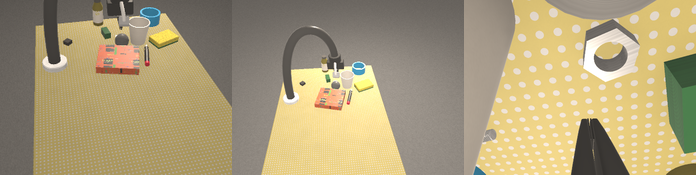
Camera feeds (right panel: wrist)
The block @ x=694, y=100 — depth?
0.101 metres.
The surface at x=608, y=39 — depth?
0.094 metres.
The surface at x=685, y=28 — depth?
0.106 metres.
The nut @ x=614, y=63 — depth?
0.110 metres.
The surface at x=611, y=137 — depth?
0.156 metres.
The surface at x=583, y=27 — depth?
0.105 metres.
